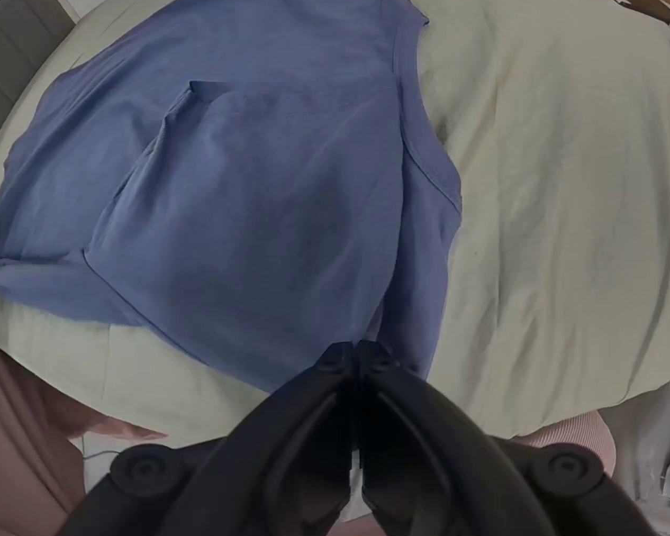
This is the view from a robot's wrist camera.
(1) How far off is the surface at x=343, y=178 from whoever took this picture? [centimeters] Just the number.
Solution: 15.6
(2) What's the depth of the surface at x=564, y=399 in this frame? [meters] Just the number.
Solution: 0.111
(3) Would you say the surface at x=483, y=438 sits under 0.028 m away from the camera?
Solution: nope
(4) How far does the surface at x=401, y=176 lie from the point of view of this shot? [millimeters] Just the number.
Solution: 150
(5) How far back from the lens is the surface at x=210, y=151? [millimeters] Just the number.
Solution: 174
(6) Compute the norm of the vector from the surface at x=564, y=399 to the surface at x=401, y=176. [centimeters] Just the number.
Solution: 14.4
